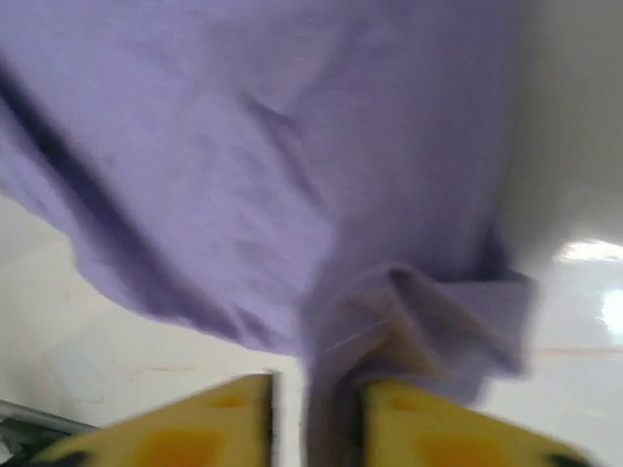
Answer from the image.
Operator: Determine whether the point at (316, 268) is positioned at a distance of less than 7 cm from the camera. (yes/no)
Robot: no
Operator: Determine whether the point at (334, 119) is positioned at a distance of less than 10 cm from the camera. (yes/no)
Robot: no
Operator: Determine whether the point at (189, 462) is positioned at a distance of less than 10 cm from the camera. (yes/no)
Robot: yes
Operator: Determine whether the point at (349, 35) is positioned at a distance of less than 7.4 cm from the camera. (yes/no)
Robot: no
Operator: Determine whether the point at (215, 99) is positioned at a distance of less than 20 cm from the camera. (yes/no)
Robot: yes
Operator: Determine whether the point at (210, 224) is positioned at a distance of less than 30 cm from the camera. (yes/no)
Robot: yes
